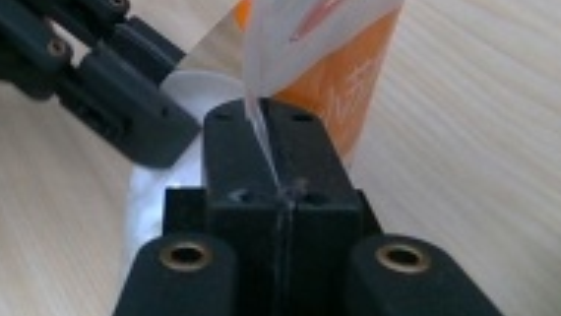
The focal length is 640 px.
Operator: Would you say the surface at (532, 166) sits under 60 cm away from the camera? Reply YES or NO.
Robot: YES
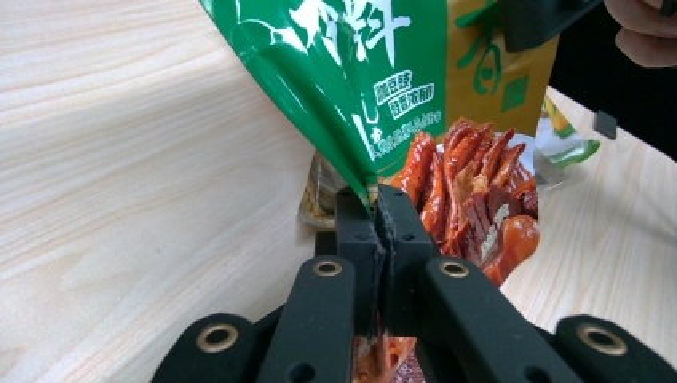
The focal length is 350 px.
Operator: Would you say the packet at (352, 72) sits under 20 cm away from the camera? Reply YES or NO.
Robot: YES
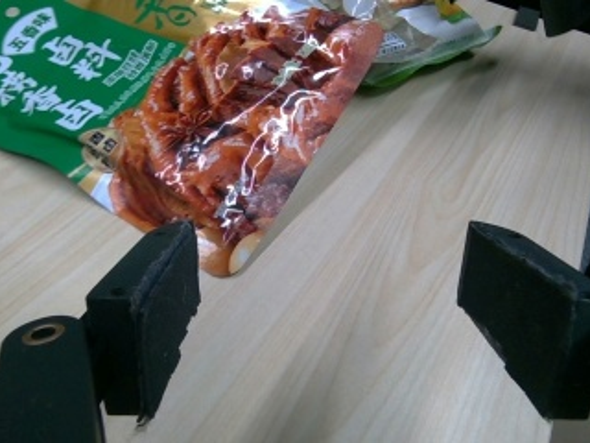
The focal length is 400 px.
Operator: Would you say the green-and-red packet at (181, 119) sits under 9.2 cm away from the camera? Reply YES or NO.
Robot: NO
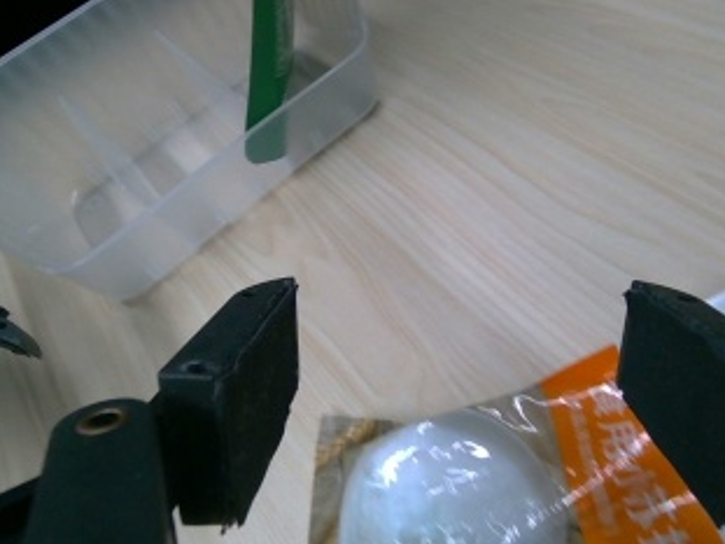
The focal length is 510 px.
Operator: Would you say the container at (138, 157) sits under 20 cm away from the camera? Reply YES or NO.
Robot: NO
